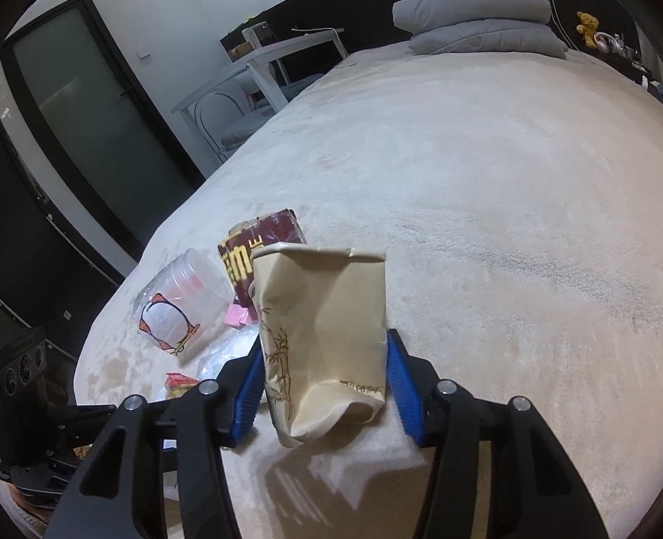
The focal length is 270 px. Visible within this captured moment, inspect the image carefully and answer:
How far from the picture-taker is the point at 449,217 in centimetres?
18.2

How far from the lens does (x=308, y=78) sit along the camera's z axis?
142.5 cm

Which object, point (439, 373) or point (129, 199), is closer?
point (439, 373)

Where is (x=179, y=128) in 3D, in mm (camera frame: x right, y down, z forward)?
(-942, -883, 1280)

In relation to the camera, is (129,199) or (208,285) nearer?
(208,285)

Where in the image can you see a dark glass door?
(91, 114)

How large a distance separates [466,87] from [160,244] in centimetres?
60.3

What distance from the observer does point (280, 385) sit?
9.3 cm

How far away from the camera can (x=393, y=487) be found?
0.318ft

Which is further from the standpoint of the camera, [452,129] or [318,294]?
[452,129]

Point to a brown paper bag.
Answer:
(324, 339)

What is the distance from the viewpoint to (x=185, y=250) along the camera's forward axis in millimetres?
308

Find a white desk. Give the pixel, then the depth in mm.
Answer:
(287, 45), 789 mm

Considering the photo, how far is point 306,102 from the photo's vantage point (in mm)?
629

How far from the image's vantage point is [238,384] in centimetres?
7.8

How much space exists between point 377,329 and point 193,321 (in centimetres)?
14.7

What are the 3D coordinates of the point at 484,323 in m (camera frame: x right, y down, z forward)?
(0.087, 0.030, 0.130)

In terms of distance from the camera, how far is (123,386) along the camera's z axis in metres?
0.21

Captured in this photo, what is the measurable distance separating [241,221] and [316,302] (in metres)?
0.22

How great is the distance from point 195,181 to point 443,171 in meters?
1.68
